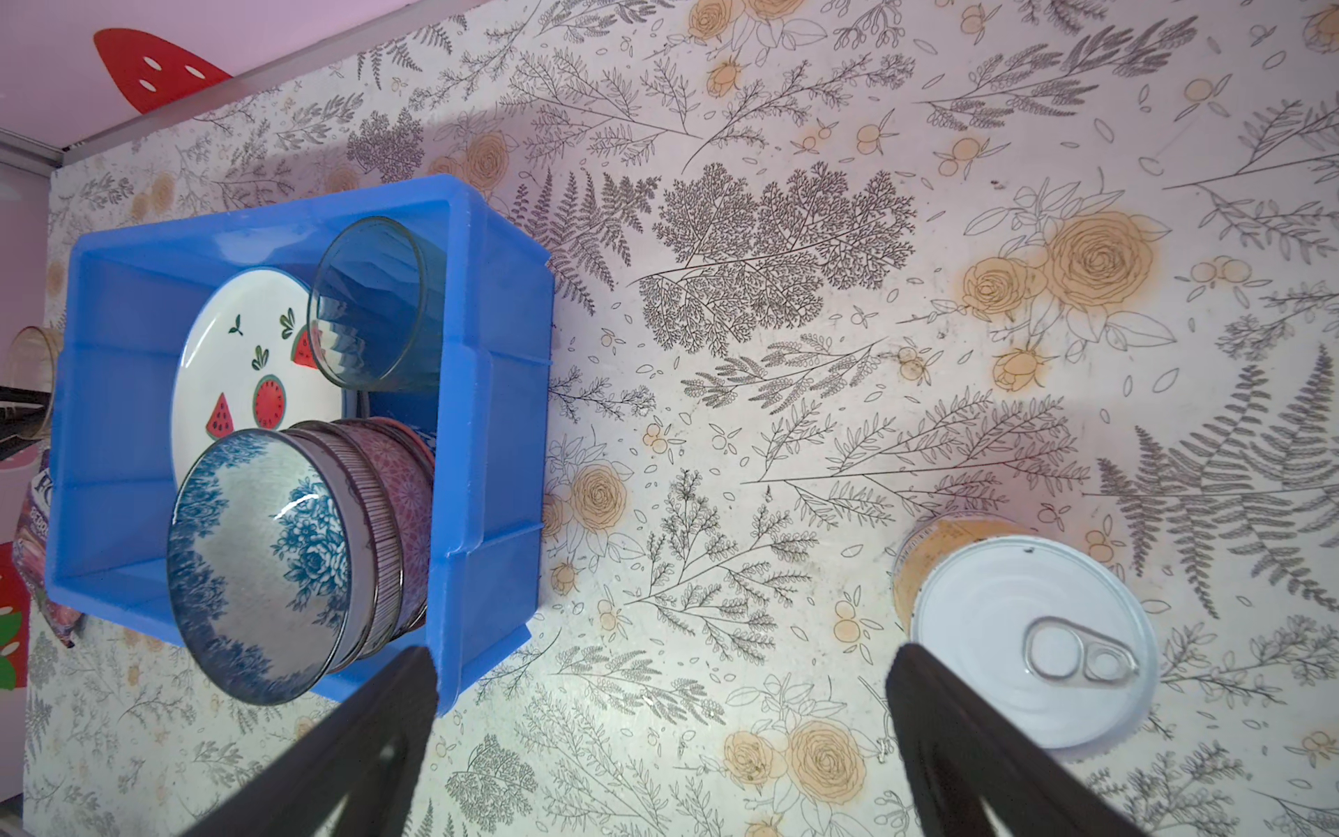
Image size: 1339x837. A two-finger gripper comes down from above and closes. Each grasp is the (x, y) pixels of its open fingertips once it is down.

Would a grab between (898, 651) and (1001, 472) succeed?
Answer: Yes

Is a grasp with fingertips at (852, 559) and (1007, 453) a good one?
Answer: No

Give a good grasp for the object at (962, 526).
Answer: [[951, 676], [1077, 520]]

